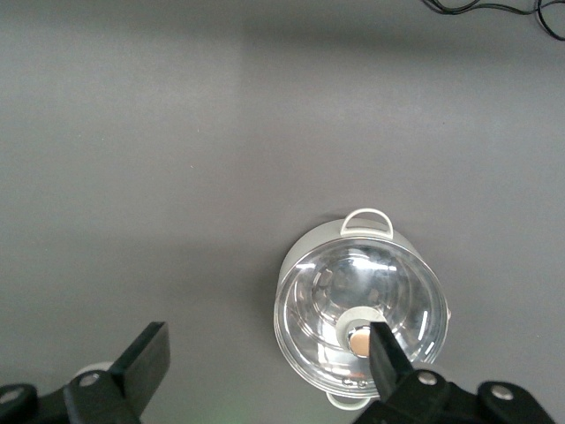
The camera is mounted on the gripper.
Question: Quick one: depth of the spot at pixel (488, 120)?
Answer: approx. 54.1 cm

Question: camera to the spot at pixel (206, 261) distance pls
Answer: approx. 61.5 cm

Question: the depth at the spot at pixel (97, 148)?
Answer: approx. 59.5 cm

Question: Hey, which is nearer the camera, the spot at pixel (286, 326) or the spot at pixel (401, 402)?
Answer: the spot at pixel (401, 402)

Question: From this vantage point, how far off is the spot at pixel (425, 37)?
Answer: approx. 52.9 cm

Question: What depth does the camera see the spot at pixel (293, 57) at?
Answer: approx. 54.7 cm

Question: If I drew a straight line from the spot at pixel (401, 402) to the spot at pixel (286, 326), how long would it be?
Answer: approx. 40.9 cm

